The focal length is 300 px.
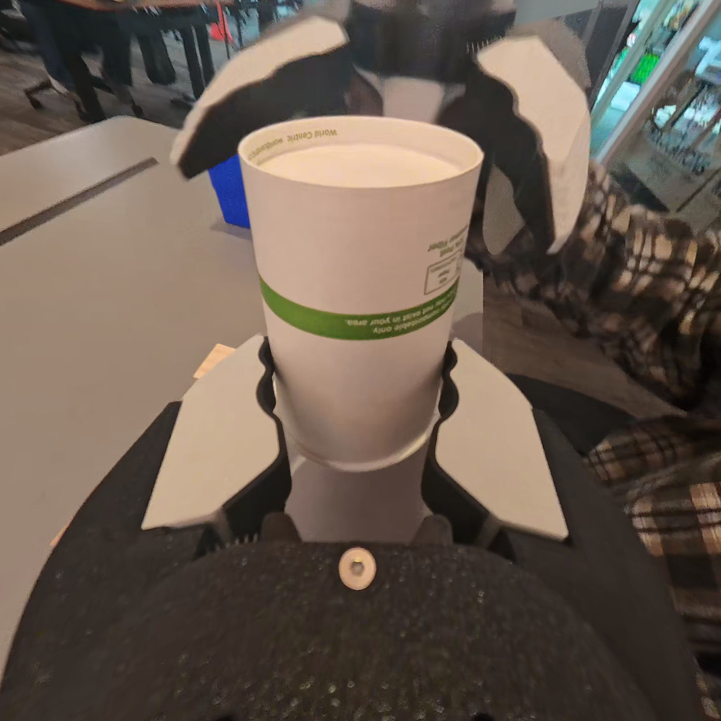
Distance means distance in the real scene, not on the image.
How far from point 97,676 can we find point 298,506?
8.30 inches

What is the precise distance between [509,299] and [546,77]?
5.919 ft

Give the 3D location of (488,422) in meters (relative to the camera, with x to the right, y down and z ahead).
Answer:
(0.035, 0.017, 0.083)

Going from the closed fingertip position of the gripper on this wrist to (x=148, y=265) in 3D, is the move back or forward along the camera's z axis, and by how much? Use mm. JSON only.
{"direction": "forward", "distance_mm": 225}

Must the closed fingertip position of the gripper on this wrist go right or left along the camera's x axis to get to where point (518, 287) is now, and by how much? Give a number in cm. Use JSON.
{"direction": "right", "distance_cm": 14.1}

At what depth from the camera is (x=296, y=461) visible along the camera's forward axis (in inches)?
10.07

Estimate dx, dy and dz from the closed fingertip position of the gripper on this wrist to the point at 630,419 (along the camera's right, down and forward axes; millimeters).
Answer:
(355, 88, 254)

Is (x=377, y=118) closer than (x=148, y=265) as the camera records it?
Yes

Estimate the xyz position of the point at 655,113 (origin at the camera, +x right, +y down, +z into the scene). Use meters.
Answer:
(2.652, -2.226, 2.724)

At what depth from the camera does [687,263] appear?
0.237 m

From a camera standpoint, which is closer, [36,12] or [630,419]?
[630,419]

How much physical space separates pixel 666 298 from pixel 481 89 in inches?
9.89

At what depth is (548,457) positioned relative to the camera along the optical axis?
2.89 inches

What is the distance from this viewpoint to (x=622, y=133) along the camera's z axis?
2.918 m

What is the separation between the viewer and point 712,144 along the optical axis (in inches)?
84.61

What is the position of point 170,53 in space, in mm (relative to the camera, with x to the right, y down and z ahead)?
(-2187, -3529, 3478)

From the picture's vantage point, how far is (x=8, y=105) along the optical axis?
7.063 feet

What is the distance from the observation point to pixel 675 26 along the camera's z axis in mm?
2992

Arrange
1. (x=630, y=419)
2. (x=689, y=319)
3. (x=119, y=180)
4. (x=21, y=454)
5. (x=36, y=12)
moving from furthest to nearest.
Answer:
(x=36, y=12) > (x=119, y=180) > (x=630, y=419) > (x=689, y=319) > (x=21, y=454)

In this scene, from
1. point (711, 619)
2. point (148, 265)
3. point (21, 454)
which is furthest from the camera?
point (148, 265)

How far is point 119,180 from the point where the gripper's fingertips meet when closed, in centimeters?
56.9

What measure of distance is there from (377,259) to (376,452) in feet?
0.253

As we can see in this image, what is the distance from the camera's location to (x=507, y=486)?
6.7cm

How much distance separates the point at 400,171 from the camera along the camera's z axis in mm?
78

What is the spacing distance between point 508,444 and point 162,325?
351 mm

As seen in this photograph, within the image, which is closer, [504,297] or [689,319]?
[689,319]

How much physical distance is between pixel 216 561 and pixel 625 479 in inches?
16.23
